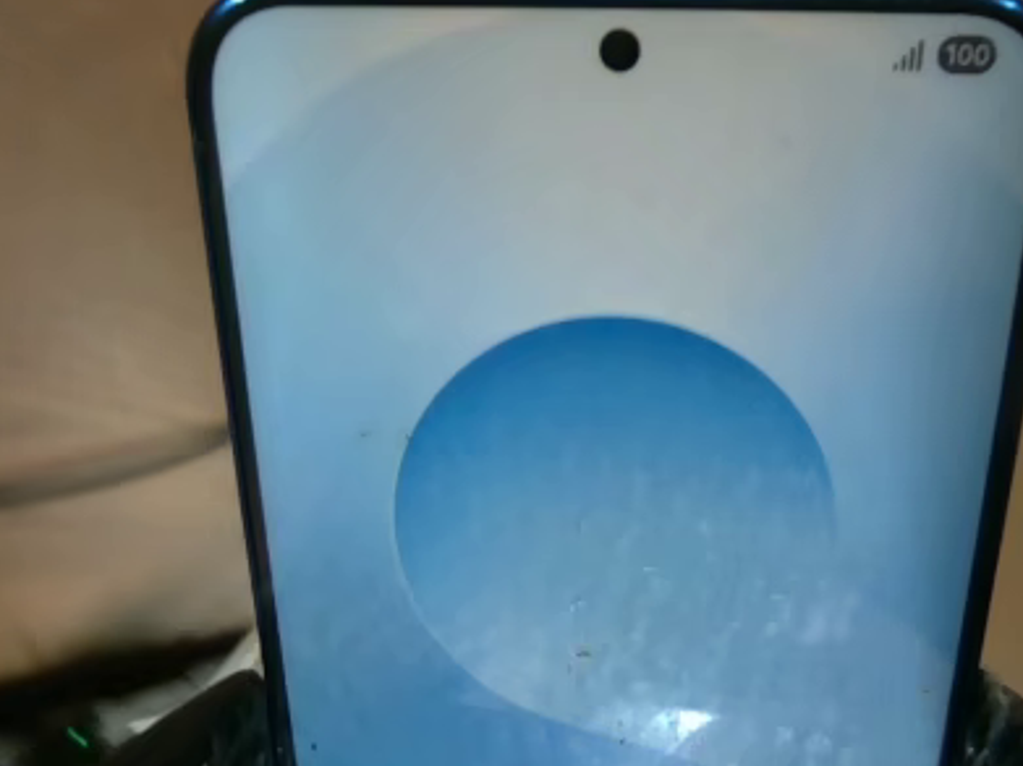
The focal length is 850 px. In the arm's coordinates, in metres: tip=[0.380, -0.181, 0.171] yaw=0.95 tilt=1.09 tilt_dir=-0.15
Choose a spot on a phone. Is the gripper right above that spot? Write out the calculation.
Phone: pixel (631, 223)
Where the gripper would land: (620, 725)
Gap right in the picture ≈ 0.030 m
Gap up in the picture ≈ 0.034 m
Picture right, in the arm's axes = (cos(yaw), sin(yaw)) = (cos(0.95), sin(0.95)) = (0.582, 0.813)
Picture up, in the arm's axes = (-sin(yaw), cos(yaw)) = (-0.813, 0.582)
Move = gap right × picture right + gap up × picture up = 0.030 × (0.582, 0.813) + 0.034 × (-0.813, 0.582) = (-0.010, 0.044) m
Goal = tip + move = (0.380, -0.181) + (-0.010, 0.044) = (0.370, -0.137) m
Length of the move = √((-0.010)² + 0.044²) = 0.045 m
Lined up (within 0.02 m)? 0.045 ≥ 0.02, so no
